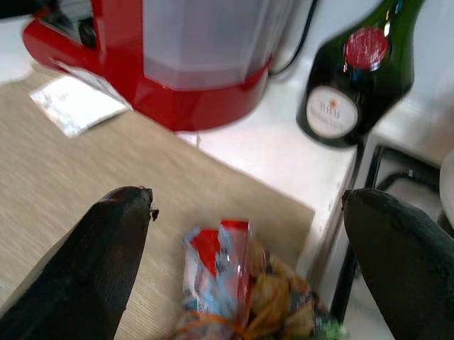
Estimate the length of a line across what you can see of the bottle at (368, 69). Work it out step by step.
Actual span: about 8.9 cm
Endpoints: (334, 37), (399, 98)
Span in the image = sqrt((399 - 334)^2 + (98 - 37)^2) = 89 px
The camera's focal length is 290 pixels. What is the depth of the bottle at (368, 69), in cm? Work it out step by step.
Depth = focal length * actual span / span in the image = 290 * 8.9 / 89 = 29.0 cm
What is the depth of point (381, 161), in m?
0.319
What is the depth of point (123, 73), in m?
0.270
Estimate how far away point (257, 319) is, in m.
0.153
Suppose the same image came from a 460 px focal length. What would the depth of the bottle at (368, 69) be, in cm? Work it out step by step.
Depth = focal length * actual span / span in the image = 460 * 8.9 / 89 = 46.0 cm
